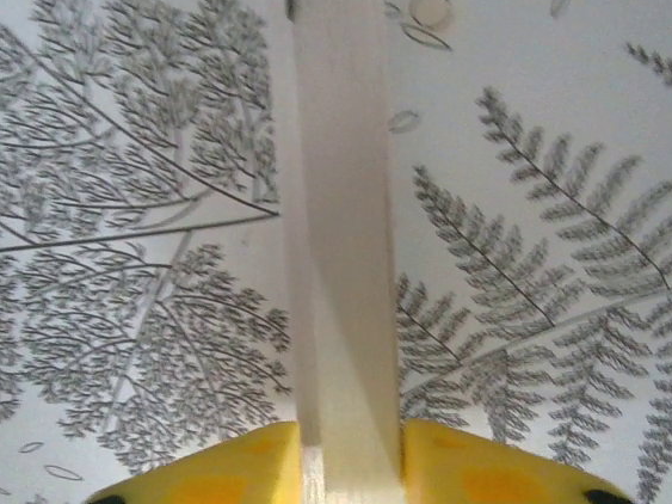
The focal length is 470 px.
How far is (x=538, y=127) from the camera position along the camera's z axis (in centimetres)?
9.3

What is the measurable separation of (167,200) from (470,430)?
0.274 ft

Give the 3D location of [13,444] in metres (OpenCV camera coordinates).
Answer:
(-0.077, 0.046, 0.110)

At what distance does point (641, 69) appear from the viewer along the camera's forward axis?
0.090m

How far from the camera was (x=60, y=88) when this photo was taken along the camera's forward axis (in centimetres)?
9.7

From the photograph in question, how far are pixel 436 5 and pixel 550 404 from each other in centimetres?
8.7

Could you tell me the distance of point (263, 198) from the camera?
98 millimetres

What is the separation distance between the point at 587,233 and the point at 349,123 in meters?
0.054

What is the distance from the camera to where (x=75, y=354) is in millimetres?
106

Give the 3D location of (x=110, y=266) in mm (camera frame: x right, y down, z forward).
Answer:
(-49, 3, 102)

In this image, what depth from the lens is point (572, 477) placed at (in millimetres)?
65

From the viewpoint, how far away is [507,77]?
9.2 centimetres

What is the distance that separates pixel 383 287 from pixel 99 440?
7.8 cm

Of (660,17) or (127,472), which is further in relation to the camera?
(127,472)

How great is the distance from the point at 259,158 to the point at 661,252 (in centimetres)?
8.6

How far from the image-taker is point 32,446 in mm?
110

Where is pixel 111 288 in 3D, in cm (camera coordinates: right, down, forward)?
(-4.9, 0.8, 10.3)

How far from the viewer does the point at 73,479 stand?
0.363ft
